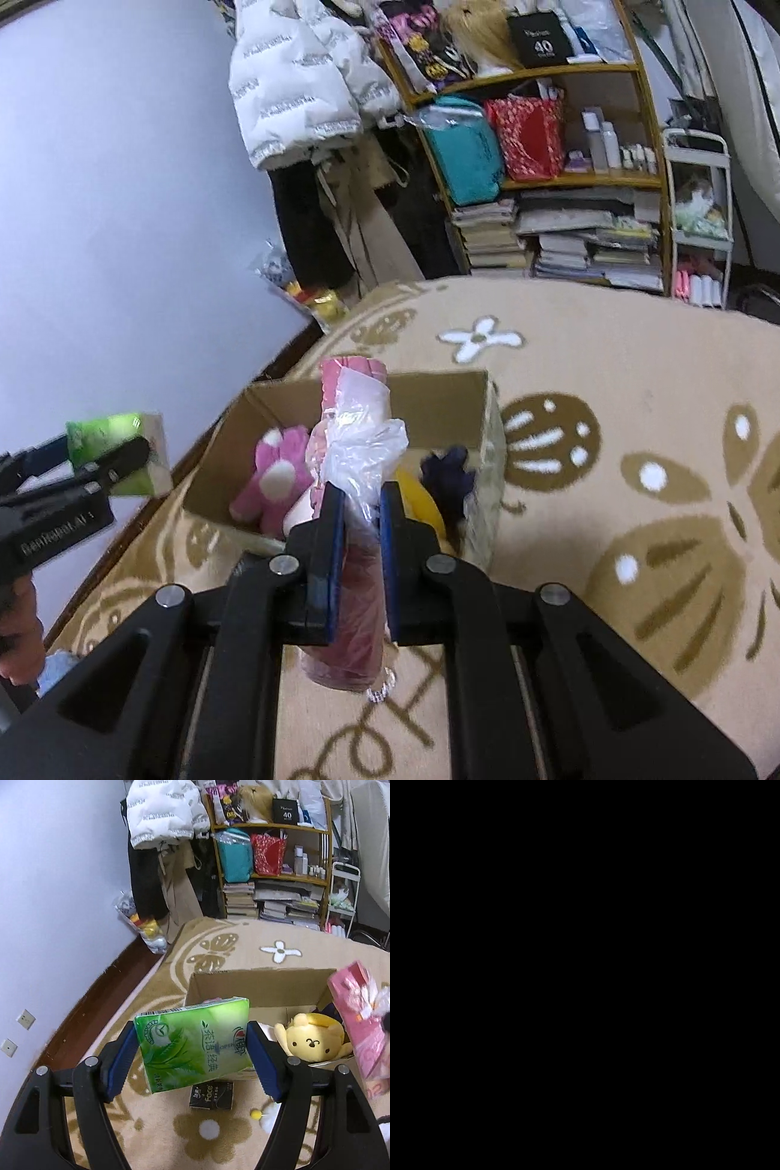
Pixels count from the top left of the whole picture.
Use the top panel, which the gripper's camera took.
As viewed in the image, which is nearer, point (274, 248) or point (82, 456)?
point (82, 456)

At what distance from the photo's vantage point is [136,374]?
3.167ft

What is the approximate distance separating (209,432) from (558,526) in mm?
1223

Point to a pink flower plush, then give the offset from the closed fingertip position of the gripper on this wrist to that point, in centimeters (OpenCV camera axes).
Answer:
[275, 474], offset (-10.1, 4.3, 21.2)

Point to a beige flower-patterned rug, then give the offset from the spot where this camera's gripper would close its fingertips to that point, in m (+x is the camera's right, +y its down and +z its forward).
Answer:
[633,420], offset (0.242, -0.011, 0.170)

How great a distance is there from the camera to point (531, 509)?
0.284 meters

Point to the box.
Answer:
(440, 397)

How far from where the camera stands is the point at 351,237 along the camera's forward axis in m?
1.121

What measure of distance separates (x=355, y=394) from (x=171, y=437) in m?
1.215

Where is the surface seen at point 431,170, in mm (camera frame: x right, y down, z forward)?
(148, -716, 1056)

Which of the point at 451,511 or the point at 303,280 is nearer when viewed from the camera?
the point at 451,511

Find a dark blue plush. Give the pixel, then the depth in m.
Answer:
(450, 474), 0.236 m

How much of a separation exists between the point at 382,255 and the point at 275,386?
940 millimetres

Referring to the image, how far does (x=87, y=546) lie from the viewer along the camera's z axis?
2.874 feet

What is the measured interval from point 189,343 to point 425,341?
0.932m

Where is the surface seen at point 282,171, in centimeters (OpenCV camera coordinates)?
(-30.6, -65.1, 92.8)

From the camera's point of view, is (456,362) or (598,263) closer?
(456,362)

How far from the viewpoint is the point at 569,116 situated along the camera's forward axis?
769 millimetres

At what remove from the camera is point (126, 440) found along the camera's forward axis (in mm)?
167

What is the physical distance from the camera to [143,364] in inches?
38.59

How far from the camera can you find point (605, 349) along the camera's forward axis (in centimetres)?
37.3
